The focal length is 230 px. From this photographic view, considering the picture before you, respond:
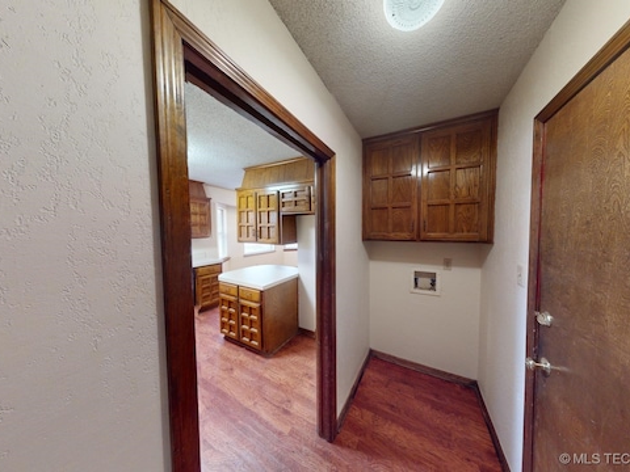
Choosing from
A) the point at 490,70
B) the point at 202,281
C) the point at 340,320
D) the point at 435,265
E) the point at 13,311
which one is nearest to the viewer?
the point at 13,311

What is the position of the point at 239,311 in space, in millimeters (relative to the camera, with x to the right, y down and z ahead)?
(-758, 819, 2608)

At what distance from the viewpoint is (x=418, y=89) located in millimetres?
1279

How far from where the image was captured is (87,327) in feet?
1.58

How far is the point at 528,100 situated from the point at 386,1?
0.83 metres

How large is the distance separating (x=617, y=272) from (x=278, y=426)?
6.40ft

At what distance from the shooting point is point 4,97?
15.7 inches

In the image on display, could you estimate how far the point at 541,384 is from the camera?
850 millimetres

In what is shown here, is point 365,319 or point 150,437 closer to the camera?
point 150,437

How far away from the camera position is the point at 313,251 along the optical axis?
2.61 meters

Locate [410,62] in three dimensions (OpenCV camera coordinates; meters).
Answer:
(0.49, -0.86, 1.08)

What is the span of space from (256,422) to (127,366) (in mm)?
1547

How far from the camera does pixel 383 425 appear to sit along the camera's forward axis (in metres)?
1.51

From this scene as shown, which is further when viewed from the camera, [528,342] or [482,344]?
[482,344]

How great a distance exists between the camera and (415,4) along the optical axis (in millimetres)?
798

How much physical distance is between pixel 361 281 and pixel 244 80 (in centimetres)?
166

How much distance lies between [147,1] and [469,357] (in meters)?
2.59

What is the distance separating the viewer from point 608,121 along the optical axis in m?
0.56

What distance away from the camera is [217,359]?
8.07ft

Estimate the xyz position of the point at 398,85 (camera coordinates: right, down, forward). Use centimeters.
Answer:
(50, -86, 126)

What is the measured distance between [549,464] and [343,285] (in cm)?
122

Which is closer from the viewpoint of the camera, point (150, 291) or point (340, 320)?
point (150, 291)

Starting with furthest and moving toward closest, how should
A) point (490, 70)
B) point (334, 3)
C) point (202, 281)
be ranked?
point (202, 281) → point (490, 70) → point (334, 3)
